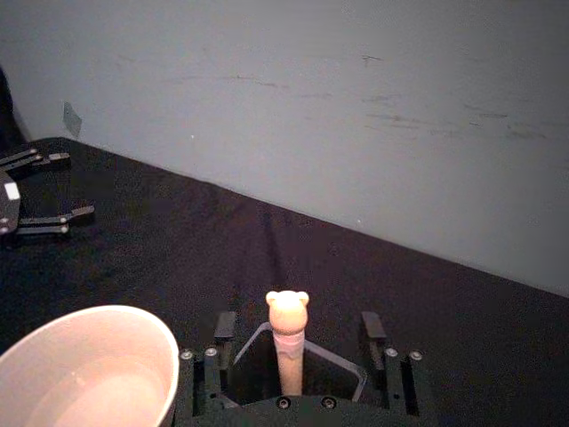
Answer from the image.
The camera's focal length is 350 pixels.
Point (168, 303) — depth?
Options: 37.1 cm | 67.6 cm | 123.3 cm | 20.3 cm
37.1 cm

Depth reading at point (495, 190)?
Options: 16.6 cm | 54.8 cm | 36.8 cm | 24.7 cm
36.8 cm

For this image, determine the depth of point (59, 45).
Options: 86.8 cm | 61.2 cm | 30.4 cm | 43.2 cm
61.2 cm

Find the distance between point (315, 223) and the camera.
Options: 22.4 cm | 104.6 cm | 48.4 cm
48.4 cm

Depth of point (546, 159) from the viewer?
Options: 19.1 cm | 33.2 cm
33.2 cm

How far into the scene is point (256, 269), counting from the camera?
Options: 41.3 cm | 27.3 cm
41.3 cm

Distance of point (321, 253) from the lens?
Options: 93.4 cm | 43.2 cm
43.2 cm

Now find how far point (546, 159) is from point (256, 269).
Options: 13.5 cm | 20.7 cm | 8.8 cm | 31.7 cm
31.7 cm

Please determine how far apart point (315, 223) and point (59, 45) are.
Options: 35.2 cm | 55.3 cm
55.3 cm

